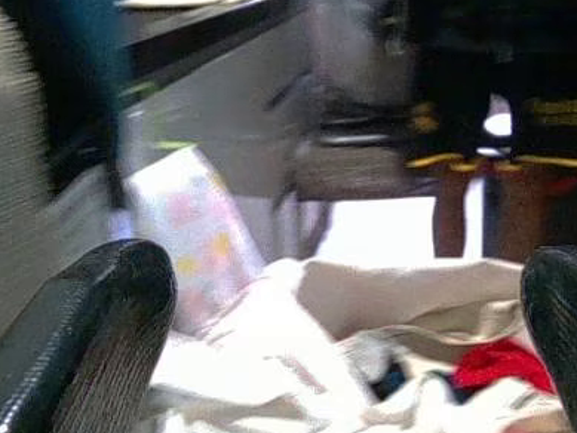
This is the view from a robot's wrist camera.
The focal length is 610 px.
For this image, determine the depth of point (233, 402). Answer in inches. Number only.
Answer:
14.2
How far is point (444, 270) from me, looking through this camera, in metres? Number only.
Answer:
0.597
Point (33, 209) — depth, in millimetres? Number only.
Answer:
192
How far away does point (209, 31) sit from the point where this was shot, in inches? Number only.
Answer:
35.8
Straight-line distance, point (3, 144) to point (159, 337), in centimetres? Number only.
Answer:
10.7
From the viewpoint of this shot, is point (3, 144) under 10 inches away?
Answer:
Yes.
